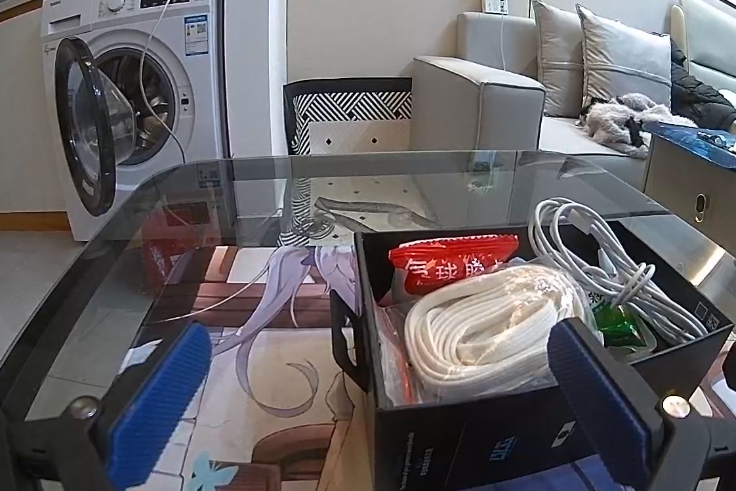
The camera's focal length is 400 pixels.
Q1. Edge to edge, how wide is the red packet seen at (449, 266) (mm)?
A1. approximately 21 millimeters

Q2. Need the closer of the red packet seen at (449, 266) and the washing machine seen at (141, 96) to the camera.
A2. the red packet

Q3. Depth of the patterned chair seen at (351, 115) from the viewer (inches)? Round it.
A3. approximately 65 inches

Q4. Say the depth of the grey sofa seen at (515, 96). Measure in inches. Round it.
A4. approximately 36 inches

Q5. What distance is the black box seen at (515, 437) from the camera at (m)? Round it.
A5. approximately 0.13 meters

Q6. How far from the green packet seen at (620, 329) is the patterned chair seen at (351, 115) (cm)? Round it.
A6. approximately 156 centimeters

